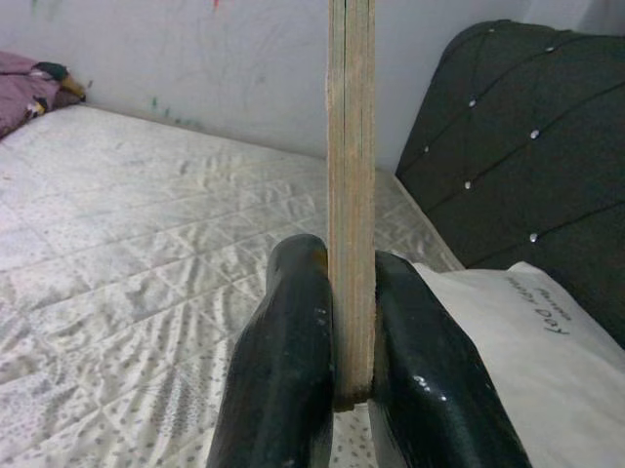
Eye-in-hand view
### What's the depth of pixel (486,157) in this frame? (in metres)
0.952 m

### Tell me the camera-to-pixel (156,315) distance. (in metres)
0.596 m

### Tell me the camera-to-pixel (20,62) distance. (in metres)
1.087 m

